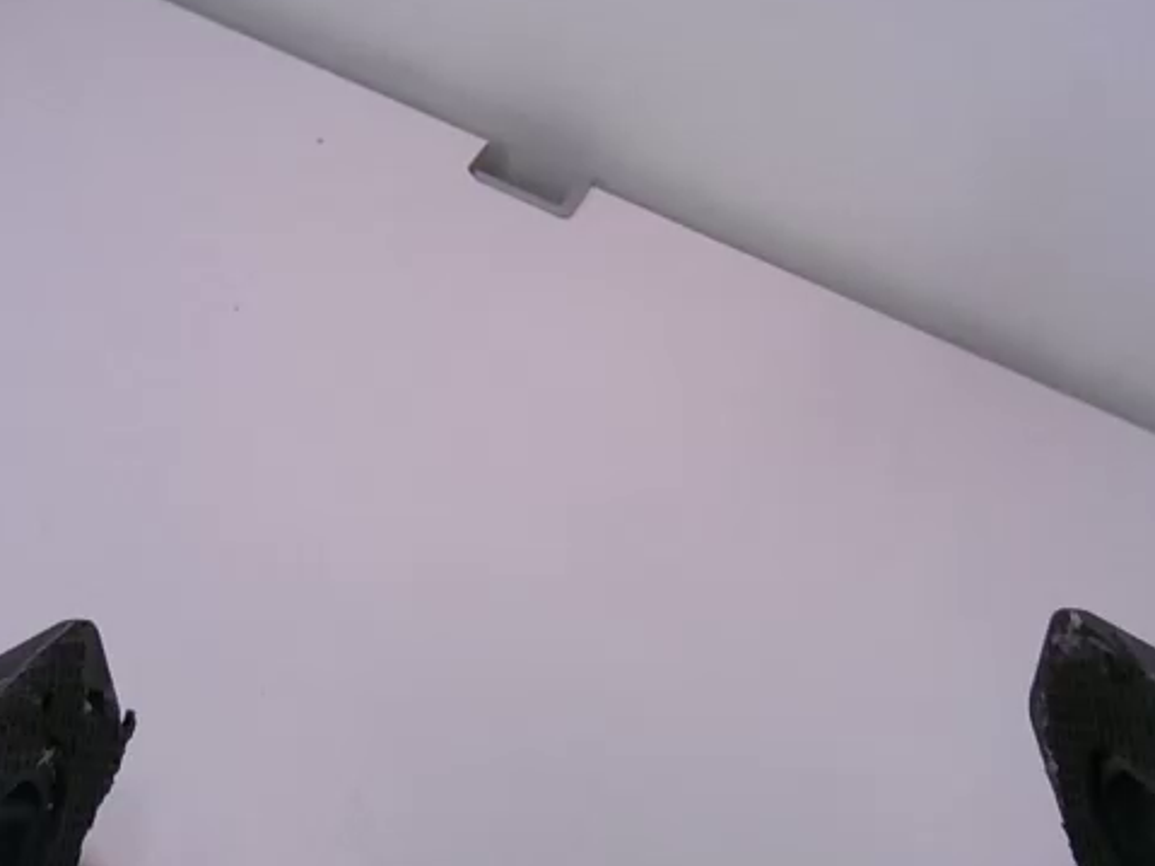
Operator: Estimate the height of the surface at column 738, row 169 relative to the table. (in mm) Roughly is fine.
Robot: 30
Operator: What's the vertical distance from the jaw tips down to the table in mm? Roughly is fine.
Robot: 276
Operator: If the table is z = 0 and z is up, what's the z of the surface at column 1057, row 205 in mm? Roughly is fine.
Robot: 84
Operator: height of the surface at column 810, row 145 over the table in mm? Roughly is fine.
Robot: 62
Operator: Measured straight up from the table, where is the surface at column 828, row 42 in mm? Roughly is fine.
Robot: 118
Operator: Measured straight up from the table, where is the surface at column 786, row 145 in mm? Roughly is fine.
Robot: 56
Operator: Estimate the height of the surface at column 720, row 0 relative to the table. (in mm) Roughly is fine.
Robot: 118
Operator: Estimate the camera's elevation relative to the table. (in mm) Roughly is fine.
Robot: 372
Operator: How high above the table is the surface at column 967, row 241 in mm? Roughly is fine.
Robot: 44
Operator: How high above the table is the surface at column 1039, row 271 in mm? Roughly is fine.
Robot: 45
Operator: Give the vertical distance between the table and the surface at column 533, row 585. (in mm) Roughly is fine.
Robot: 0
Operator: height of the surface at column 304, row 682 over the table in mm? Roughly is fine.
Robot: 0
